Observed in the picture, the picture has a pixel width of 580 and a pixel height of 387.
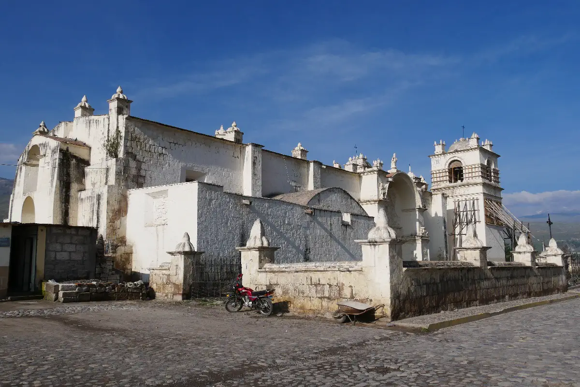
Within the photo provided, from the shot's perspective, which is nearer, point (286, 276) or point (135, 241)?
point (286, 276)

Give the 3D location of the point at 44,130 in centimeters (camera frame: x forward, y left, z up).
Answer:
(2475, 1257, 321)

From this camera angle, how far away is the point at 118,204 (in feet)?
60.6

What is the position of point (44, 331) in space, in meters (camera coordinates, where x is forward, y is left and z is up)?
(8.82, 4.47, -2.51)

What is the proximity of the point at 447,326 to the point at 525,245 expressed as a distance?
9809mm

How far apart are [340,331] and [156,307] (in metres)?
6.19

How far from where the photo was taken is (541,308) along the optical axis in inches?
574

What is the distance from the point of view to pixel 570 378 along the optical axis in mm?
5496

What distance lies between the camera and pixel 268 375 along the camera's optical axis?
225 inches

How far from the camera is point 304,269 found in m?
11.9

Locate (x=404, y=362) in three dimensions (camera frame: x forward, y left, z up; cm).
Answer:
(646, -153, -225)

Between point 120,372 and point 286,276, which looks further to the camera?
point 286,276

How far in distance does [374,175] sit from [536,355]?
25.5 m

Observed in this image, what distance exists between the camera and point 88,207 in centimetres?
1905

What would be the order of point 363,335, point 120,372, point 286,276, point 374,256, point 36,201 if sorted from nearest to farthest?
point 120,372 → point 363,335 → point 374,256 → point 286,276 → point 36,201

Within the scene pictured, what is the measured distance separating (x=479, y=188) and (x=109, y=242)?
98.1 feet

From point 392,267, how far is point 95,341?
5981mm

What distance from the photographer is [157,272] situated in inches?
616

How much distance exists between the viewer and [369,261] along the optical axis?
1054 centimetres

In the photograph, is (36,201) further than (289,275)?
Yes

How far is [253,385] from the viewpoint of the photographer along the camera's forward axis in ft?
17.3

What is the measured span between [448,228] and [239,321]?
3217cm

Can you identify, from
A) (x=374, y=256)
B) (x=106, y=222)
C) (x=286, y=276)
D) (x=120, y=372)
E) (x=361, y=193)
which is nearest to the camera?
(x=120, y=372)
